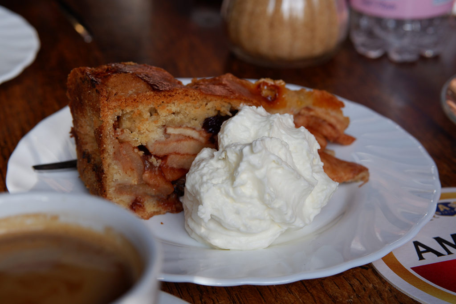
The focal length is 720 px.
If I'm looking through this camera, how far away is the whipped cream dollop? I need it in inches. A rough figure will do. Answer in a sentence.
From where the picture was taken, the whipped cream dollop is about 12 inches away.
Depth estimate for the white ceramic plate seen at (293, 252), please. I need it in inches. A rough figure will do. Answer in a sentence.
The white ceramic plate seen at (293, 252) is at a depth of 12 inches.
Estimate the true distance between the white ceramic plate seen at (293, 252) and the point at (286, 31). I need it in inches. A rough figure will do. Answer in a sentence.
Measured in 3D, the distance from the white ceramic plate seen at (293, 252) to the point at (286, 31) is 7 inches.
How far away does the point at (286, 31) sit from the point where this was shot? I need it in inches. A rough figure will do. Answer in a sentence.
In camera coordinates, the point at (286, 31) has a depth of 17 inches.
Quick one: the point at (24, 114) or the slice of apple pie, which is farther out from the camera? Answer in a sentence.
Looking at the slice of apple pie and the point at (24, 114), the one further back is the point at (24, 114).
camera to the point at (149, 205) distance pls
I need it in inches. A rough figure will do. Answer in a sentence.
Seen from the camera, the point at (149, 205) lies at a depth of 13 inches.
